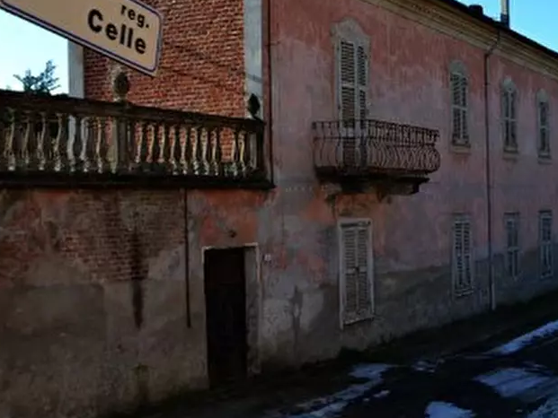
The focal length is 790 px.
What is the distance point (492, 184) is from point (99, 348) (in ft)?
44.2

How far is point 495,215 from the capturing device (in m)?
20.7

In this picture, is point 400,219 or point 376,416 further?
point 400,219

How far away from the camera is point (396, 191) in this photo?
51.5 feet

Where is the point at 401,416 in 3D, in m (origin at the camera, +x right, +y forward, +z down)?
(1.60, 10.36, 2.73)

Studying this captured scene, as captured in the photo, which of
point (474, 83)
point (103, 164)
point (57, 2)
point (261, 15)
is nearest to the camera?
point (57, 2)

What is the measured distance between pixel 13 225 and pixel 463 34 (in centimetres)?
1336

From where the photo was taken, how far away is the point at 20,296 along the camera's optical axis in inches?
357

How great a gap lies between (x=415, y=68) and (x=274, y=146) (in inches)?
220

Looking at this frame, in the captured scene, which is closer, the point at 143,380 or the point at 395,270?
the point at 143,380

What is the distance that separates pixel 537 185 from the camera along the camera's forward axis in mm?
23909

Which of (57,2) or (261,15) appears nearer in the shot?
(57,2)

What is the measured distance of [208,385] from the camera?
11528 mm

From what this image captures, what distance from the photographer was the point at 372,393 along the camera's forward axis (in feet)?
38.7

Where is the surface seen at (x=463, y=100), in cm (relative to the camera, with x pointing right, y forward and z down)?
(451, 1930, -268)

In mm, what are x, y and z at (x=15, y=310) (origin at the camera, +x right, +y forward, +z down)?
(-2930, 9005, 1137)

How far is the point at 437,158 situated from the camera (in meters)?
16.7

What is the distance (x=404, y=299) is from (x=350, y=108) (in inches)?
167

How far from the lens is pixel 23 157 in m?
9.05

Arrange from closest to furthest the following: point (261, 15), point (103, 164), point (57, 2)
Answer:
point (57, 2)
point (103, 164)
point (261, 15)

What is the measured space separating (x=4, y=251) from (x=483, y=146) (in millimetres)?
14203

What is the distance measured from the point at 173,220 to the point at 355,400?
364 cm

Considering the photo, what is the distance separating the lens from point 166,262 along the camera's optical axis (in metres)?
10.8
